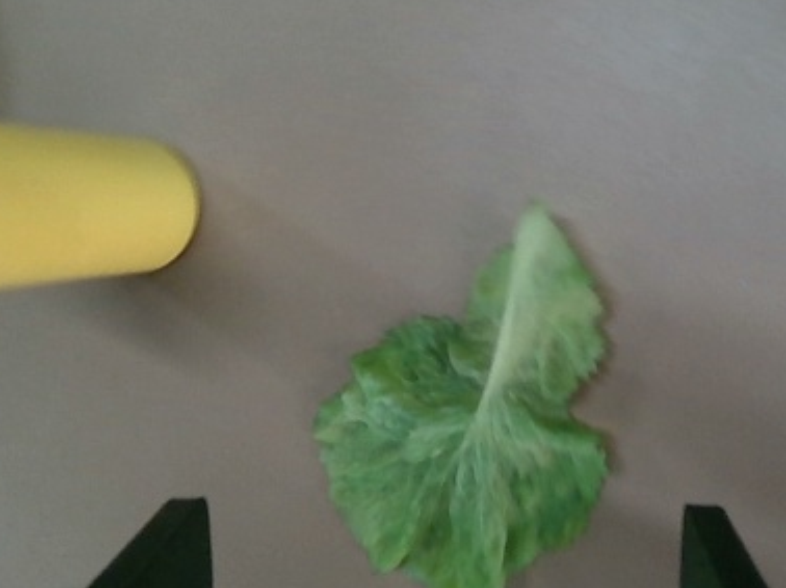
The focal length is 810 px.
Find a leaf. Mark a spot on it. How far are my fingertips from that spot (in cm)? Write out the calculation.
Where the fingertips would meet: pixel (453, 523), depth ~ 16.4 cm
Leaf: pixel (466, 474), depth ~ 32.8 cm
Ahead = object depth - fingertip depth = 32.8 - 16.4 = 16.4 cm
Right of the fingertips ~ -0.5 cm
Down from the fingertips ~ 4.0 cm
Distance = sqrt(ahead**2 + right**2 + down**2) = sqrt(16.4**2 + (-0.5)**2 + 4.0**2) = 16.9 cm
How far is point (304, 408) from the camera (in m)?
0.367
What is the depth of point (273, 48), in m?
0.365
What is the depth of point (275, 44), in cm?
36.4
